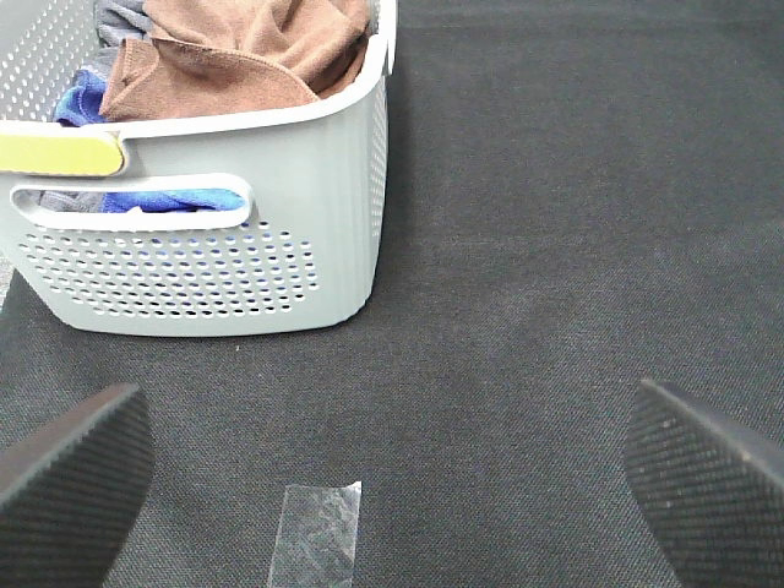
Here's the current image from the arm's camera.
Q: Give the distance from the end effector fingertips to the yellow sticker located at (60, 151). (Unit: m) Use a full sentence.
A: The Euclidean distance from the gripper fingertips to the yellow sticker located at (60, 151) is 0.228 m.
